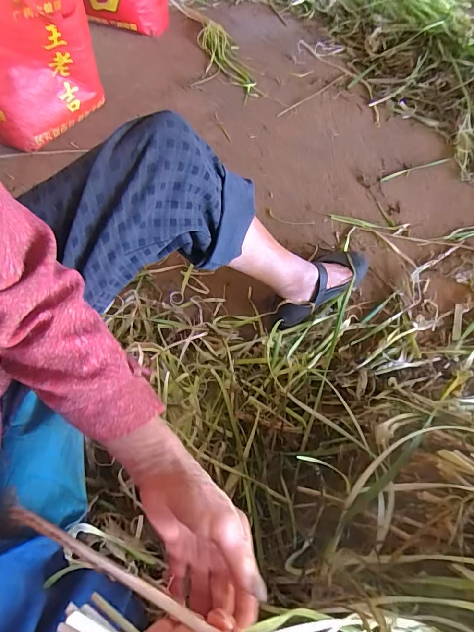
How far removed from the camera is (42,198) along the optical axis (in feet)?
1.226

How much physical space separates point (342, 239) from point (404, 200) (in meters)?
0.190

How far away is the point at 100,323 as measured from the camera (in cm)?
32.6

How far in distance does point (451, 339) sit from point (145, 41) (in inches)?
45.71

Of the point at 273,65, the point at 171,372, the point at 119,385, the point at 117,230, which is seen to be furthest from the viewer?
the point at 273,65

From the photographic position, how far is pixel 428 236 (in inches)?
33.18

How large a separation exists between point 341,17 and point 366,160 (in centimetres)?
63.8

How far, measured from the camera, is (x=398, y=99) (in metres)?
1.026

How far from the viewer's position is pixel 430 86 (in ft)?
3.338

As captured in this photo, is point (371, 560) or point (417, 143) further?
point (417, 143)

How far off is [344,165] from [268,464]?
695mm

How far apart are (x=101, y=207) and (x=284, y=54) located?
1.029 metres

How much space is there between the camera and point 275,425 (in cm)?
60.3

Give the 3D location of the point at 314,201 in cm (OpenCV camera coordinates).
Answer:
(17.2, -26.2, 86.2)

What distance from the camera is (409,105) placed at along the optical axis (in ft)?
3.369

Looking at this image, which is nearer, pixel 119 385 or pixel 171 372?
pixel 119 385

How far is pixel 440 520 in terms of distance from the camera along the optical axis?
0.418m

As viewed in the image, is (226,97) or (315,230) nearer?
(315,230)

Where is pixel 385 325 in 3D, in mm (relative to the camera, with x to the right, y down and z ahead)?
(272, 15, 734)

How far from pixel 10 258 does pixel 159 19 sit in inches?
46.19

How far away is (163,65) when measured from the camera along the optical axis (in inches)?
41.90

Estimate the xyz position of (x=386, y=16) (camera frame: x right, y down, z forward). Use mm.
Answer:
(470, -950, 1179)

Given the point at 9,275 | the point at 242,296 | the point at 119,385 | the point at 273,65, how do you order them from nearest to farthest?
the point at 9,275 → the point at 119,385 → the point at 242,296 → the point at 273,65
